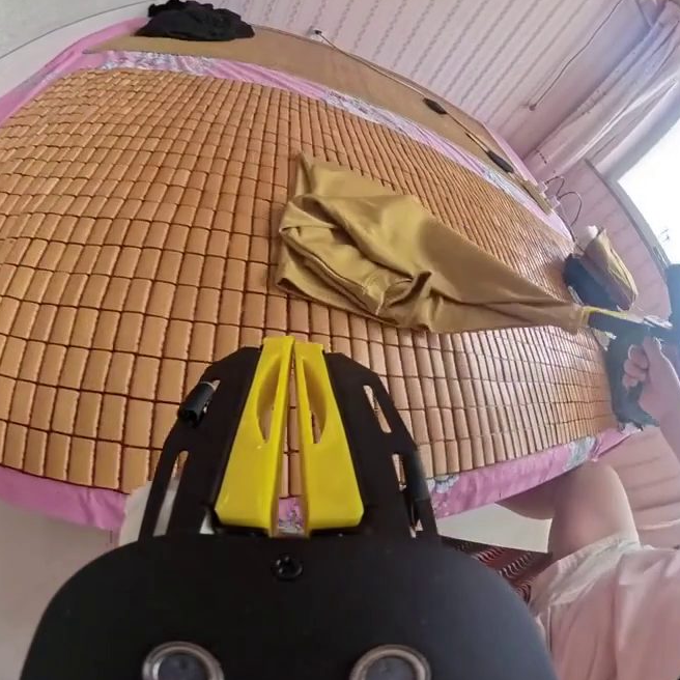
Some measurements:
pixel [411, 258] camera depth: 40 centimeters
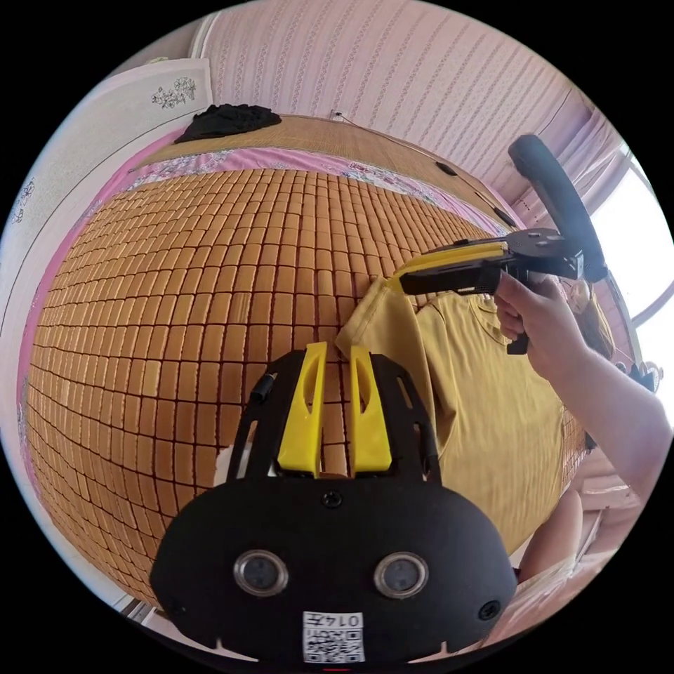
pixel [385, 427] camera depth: 7 centimeters
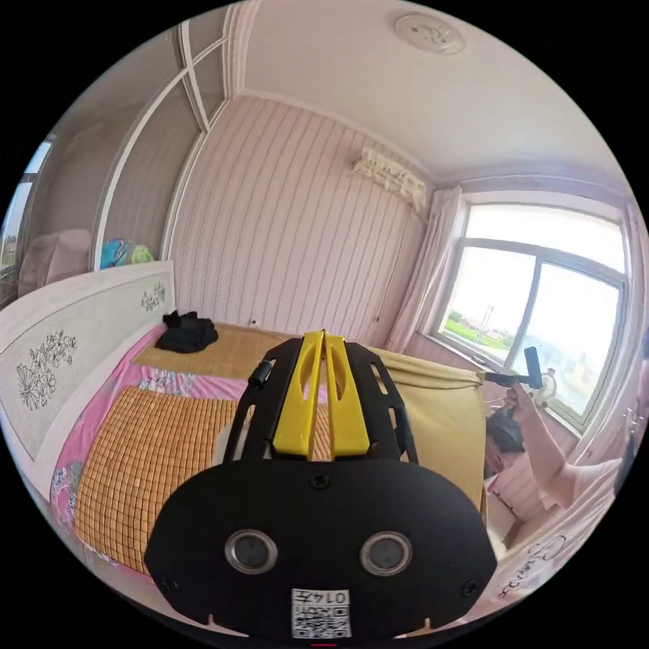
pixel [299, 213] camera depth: 171 centimeters
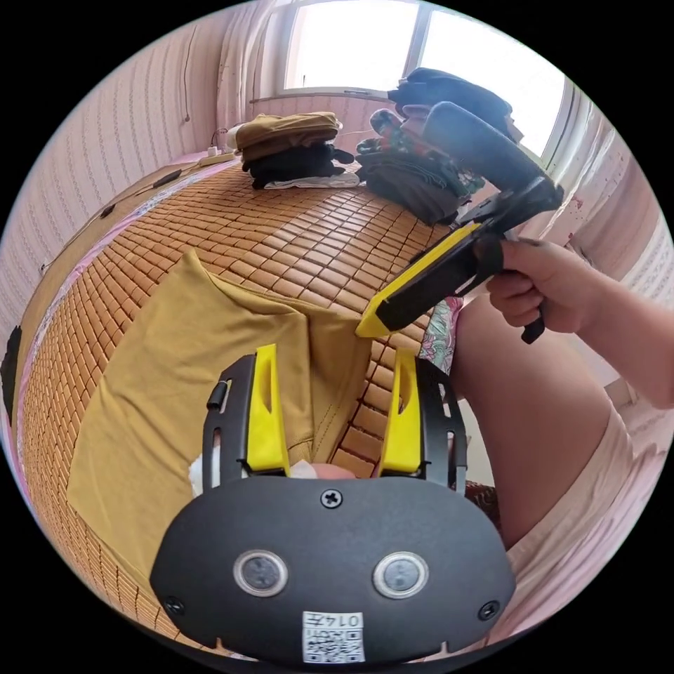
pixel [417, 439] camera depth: 7 centimeters
